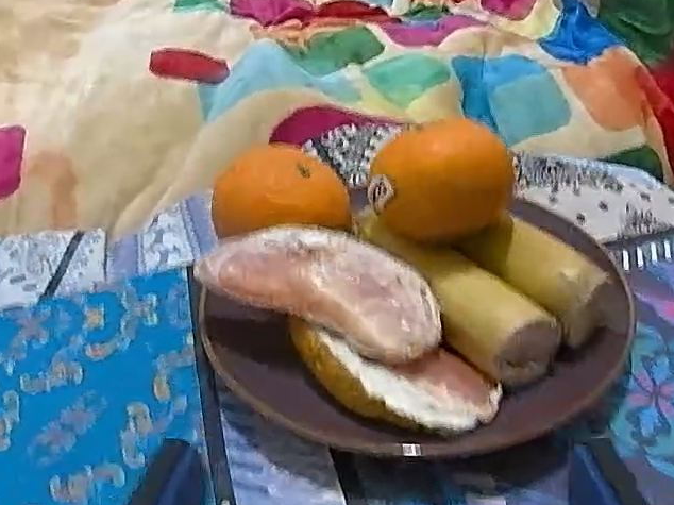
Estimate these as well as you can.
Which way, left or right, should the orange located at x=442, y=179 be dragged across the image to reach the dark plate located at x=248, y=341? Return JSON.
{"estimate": "left"}

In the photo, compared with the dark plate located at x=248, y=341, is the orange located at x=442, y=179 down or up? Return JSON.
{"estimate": "up"}

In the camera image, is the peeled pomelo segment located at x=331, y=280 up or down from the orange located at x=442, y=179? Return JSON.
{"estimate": "down"}

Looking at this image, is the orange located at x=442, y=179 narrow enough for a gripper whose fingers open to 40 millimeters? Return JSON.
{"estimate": false}

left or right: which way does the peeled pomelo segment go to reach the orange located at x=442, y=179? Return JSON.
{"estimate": "right"}

